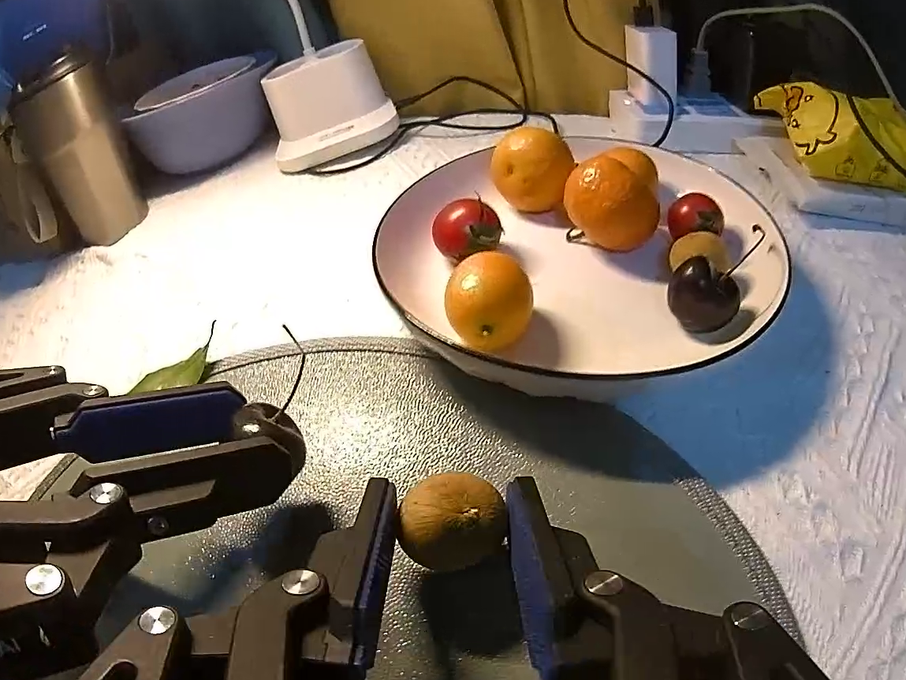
1. If an ultrasonic sensor beside the lens pinged both, which echo would return last: the brownish round fruit at column 453, row 518 or the yellow fruit at column 488, row 301?
the yellow fruit
2. First claim: the yellow fruit at column 488, row 301 is not nearer the camera than the brownish round fruit at column 453, row 518. Second claim: the brownish round fruit at column 453, row 518 is not nearer the camera than the yellow fruit at column 488, row 301. Which is accurate, the second claim or the first claim?
the first claim
